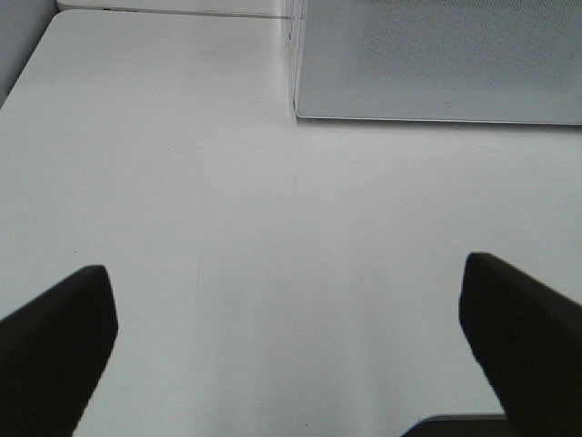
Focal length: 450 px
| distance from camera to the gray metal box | 48 centimeters. |
